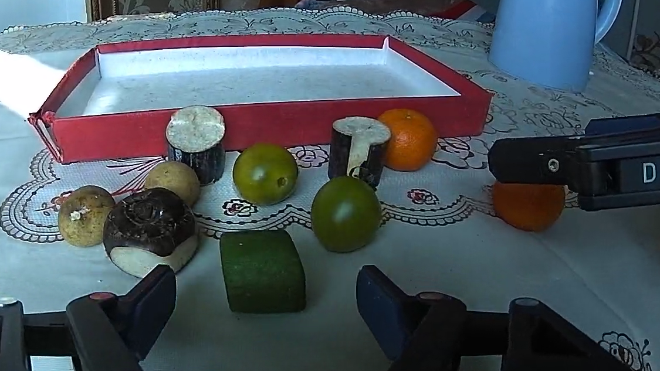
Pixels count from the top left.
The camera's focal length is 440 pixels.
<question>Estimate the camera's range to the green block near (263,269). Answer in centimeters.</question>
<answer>15.3 cm</answer>
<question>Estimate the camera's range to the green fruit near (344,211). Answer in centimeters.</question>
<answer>18.9 cm</answer>
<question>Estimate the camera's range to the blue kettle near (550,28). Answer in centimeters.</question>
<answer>43.7 cm</answer>
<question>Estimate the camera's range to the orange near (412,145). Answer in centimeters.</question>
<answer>25.4 cm</answer>
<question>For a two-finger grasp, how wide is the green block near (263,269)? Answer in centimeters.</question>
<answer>2.9 cm</answer>
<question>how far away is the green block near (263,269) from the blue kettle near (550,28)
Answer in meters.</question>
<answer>0.496 m</answer>
